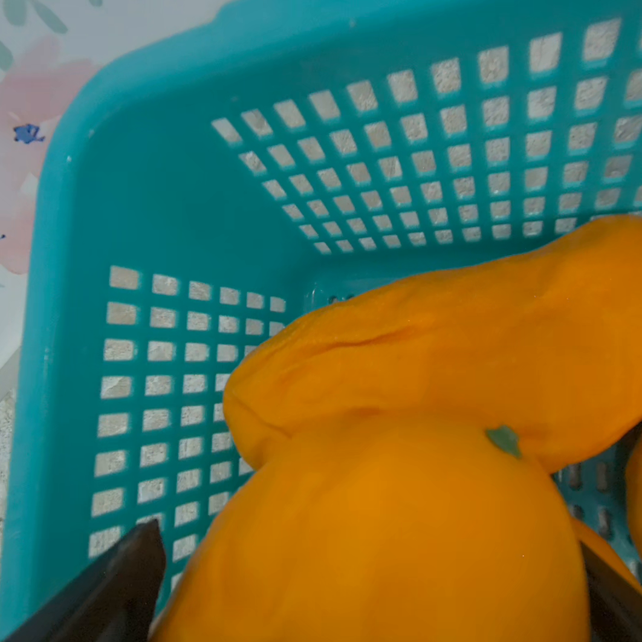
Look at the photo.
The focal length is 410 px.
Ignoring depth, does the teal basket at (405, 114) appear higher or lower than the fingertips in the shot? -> higher
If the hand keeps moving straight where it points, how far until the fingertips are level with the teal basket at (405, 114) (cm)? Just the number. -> 5.4
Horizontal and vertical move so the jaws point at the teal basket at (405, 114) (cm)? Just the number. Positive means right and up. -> 1.4, 8.3
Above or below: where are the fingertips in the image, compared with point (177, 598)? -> above
